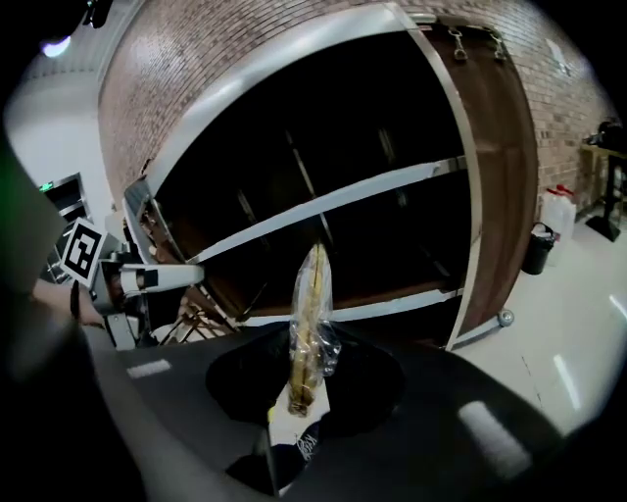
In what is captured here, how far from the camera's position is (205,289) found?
1.449 ft

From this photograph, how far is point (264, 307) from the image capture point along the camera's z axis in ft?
1.840

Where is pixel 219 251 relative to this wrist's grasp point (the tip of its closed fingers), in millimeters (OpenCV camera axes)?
(-237, -43, 259)

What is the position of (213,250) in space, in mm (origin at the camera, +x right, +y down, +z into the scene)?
(-271, 8, 372)

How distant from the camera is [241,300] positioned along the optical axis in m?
0.593

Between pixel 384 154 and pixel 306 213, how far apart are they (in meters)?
0.507

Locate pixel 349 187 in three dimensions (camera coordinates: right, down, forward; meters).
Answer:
(0.067, -0.104, 0.241)

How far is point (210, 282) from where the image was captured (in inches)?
18.39

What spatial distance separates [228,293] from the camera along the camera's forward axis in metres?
0.541

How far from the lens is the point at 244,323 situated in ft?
1.726

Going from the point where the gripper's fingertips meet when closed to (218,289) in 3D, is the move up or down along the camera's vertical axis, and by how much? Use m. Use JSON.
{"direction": "down", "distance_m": 0.105}

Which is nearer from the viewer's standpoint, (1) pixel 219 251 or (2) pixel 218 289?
(1) pixel 219 251

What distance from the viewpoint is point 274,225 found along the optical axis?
297 millimetres

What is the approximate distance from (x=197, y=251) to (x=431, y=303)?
2.496 feet

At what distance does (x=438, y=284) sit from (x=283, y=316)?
479 millimetres

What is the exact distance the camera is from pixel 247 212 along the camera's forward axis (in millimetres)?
769

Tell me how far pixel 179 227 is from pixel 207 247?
0.130 meters

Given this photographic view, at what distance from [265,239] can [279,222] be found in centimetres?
58.9

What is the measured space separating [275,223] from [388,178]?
224mm

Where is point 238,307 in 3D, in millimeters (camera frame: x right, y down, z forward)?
(-303, 253, 569)

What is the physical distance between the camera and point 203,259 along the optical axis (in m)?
0.400
